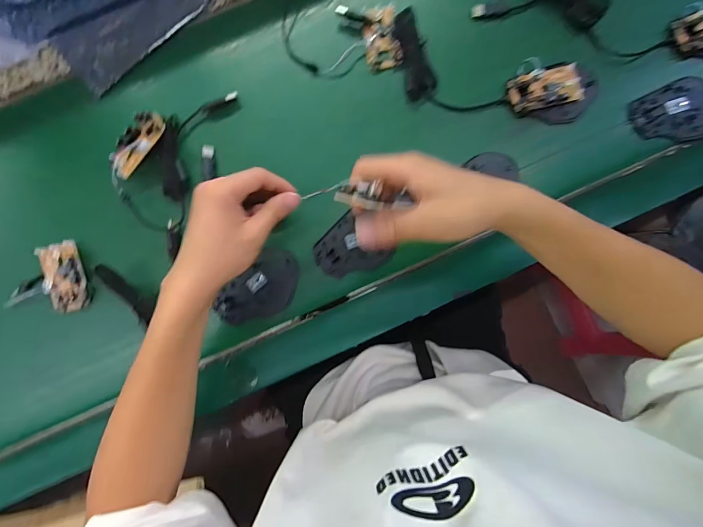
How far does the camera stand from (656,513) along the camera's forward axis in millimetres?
203

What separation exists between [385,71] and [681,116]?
384 millimetres

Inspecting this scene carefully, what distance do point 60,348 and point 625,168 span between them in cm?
93.0

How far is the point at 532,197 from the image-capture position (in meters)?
0.28

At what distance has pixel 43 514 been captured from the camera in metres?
0.47

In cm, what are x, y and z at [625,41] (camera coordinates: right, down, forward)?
(36.4, -29.6, 47.3)

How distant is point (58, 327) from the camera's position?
628 millimetres

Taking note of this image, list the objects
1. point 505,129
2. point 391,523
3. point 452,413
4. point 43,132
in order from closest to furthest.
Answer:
point 391,523 → point 452,413 → point 505,129 → point 43,132

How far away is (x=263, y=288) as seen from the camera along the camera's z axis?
0.43 metres

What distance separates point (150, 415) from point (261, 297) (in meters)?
0.17

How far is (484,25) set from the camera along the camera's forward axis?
0.47 metres

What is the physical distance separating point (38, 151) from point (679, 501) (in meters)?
0.78

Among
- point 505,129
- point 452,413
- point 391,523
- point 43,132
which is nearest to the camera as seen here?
point 391,523

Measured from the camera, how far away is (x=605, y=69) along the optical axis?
45.9 centimetres

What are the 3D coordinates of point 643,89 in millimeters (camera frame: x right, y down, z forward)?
(377, -225, 460)

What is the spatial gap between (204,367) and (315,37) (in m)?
0.45

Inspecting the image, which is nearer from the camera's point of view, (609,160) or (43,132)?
(609,160)

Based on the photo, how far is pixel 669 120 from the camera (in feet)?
1.50

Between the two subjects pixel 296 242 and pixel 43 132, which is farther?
pixel 43 132

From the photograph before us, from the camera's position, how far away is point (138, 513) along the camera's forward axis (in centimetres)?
30.4

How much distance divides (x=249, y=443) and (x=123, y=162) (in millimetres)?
924

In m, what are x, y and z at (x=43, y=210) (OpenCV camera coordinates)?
(-0.487, -0.084, 0.563)

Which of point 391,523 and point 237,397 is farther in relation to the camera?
point 237,397
